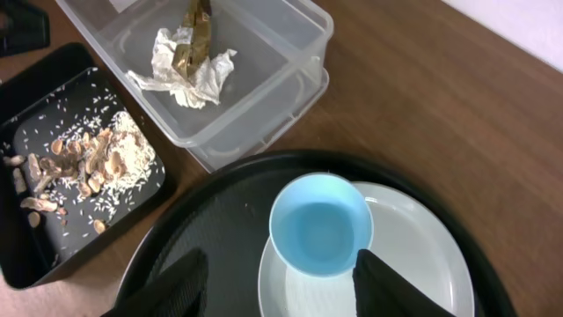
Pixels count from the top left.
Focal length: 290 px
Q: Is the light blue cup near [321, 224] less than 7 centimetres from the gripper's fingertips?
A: No
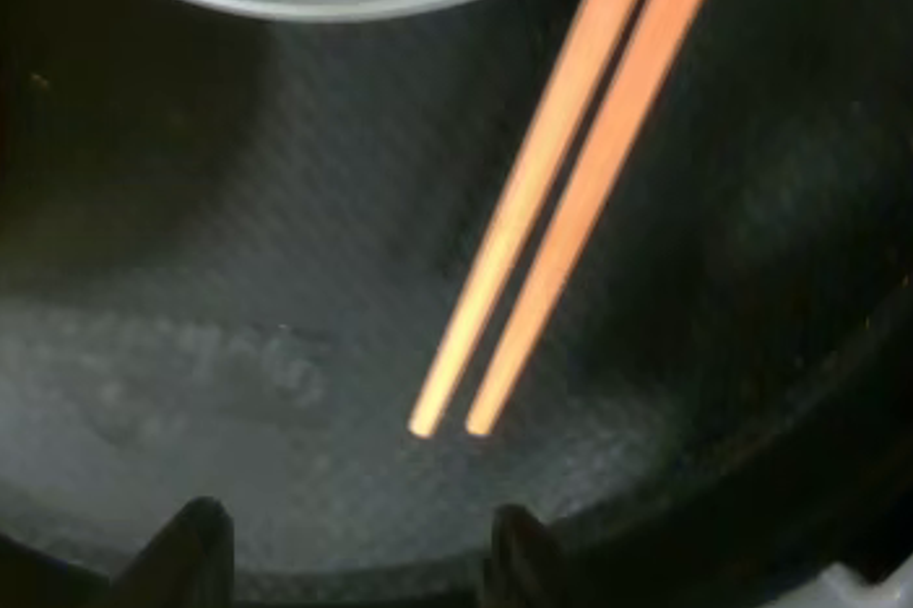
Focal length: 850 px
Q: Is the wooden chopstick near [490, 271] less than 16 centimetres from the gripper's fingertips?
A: Yes
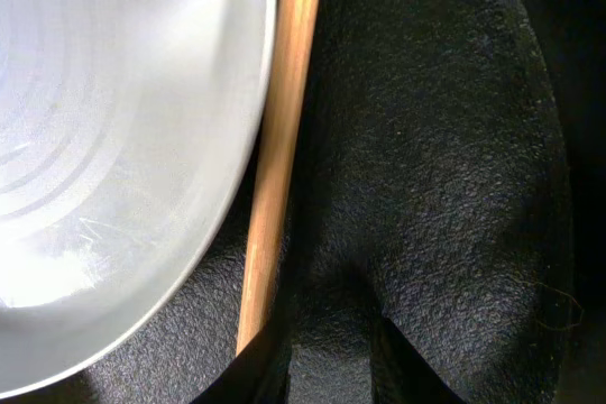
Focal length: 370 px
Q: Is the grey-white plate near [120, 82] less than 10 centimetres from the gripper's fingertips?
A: Yes
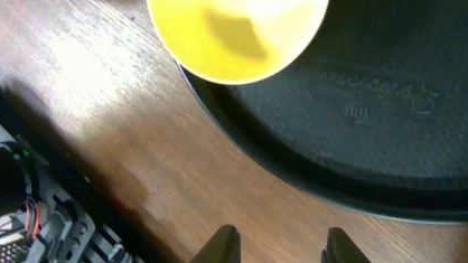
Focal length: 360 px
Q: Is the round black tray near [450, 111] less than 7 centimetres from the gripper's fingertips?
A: No
